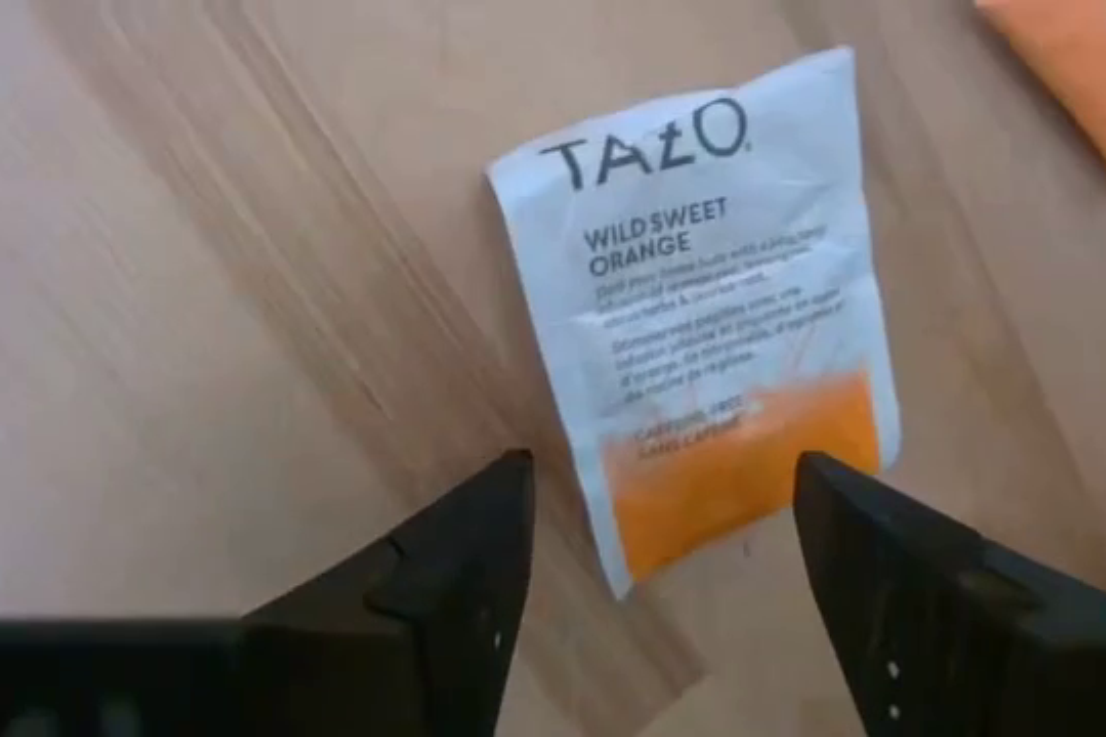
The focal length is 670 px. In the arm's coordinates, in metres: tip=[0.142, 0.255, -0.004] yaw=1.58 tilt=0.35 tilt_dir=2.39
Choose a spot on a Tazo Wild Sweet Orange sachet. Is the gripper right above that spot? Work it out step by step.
Tazo Wild Sweet Orange sachet: pixel (703, 308)
Going straight down, the gripper lands at: (673, 476)
Gap right in the image: about 0.005 m
Gap up in the image: about 0.028 m
Image right, in the arm's axes = (cos(yaw), sin(yaw)) = (cos(1.58), sin(1.58)) = (-0.009, 1.000)
Image up, in the arm's axes = (-sin(yaw), cos(yaw)) = (-1.000, -0.009)
Move = gap right * image right + gap up * image up = 0.005 * (-0.009, 1.000) + 0.028 * (-1.000, -0.009) = (-0.028, 0.005) m
New position = tip + move = (0.142, 0.255) + (-0.028, 0.005) = (0.114, 0.260) m
Distance to move = sqrt((-0.028)^2 + 0.005^2) = 0.028 m
Lined up (within 0.02 m)? 0.028 >= 0.02, so no
